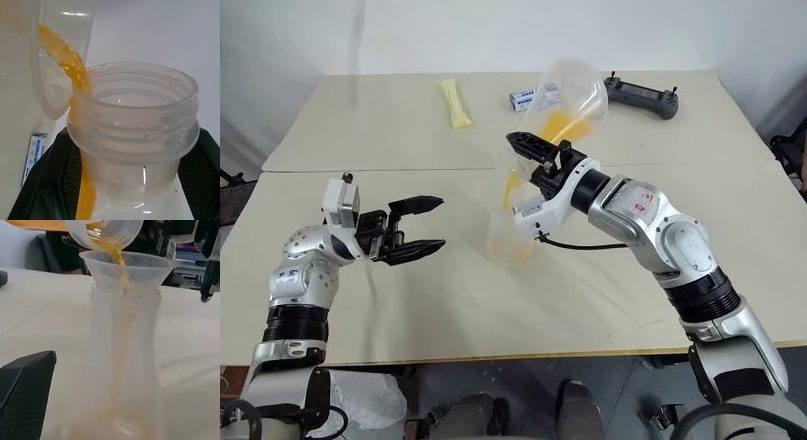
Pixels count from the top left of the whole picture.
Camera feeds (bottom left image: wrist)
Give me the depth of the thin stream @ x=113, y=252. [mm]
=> It's about 171 millimeters away.
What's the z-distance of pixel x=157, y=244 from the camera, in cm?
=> Around 20.0 centimeters.
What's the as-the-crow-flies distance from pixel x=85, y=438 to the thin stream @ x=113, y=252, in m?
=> That's roughly 0.144 meters.
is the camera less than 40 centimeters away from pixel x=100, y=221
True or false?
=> true
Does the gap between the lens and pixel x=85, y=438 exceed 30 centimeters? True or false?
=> false
